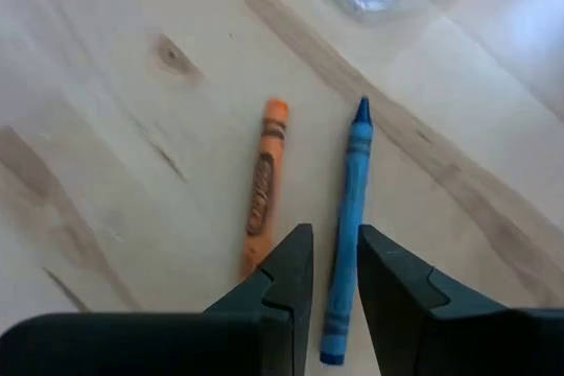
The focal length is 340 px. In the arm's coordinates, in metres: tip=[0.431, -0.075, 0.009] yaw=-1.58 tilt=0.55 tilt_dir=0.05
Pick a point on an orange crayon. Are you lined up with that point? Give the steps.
Orange crayon: at (273, 136)
Spot straight below the gripper: (338, 244)
Offset right in the picture ≈ -0.023 m
Offset up in the picture ≈ 0.037 m
Picture right, in the arm's axes = (cos(yaw), sin(yaw)) = (cos(-1.58), sin(-1.58)) = (-0.009, -1.000)
Picture up, in the arm's axes = (-sin(yaw), cos(yaw)) = (1.000, -0.009)
Move = offset right × picture right + offset up × picture up = -0.023 × (-0.009, -1.000) + 0.037 × (1.000, -0.009) = (0.037, 0.023) m
Target = tip + move = (0.431, -0.075) + (0.037, 0.023) = (0.468, -0.052) m
Distance to move = √(0.037² + 0.023²) = 0.044 m
Lined up (within 0.02 m)? 0.044 ≥ 0.02, so no
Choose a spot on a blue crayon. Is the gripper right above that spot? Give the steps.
Blue crayon: at (343, 288)
Spot straight below the gripper: (338, 244)
Offset right in the picture ≈ 0.001 m
Offset up in the picture ≈ -0.015 m
Picture right, in the arm's axes = (cos(yaw), sin(yaw)) = (cos(-1.58), sin(-1.58)) = (-0.009, -1.000)
Picture up, in the arm's axes = (-sin(yaw), cos(yaw)) = (1.000, -0.009)
Move = offset right × picture right + offset up × picture up = 0.001 × (-0.009, -1.000) + (-0.015) × (1.000, -0.009) = (-0.015, -0.001) m
Target = tip + move = (0.431, -0.075) + (-0.015, -0.001) = (0.416, -0.076) m
Distance to move = √((-0.015)² + (-0.001)²) = 0.015 m
Lined up (within 0.02 m)? 0.015 < 0.02, so yes
